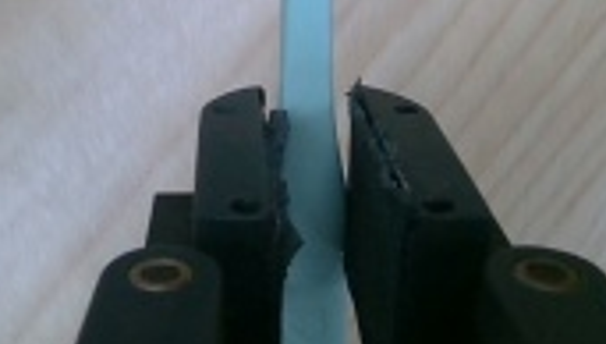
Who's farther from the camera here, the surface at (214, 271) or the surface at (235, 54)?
The surface at (235, 54).
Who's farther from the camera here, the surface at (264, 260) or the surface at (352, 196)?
The surface at (352, 196).
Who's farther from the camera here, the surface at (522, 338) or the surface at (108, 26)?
The surface at (108, 26).
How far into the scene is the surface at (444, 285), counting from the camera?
Approximately 8.2 centimetres.
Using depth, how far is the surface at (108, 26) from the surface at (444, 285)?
Approximately 11.3 centimetres.
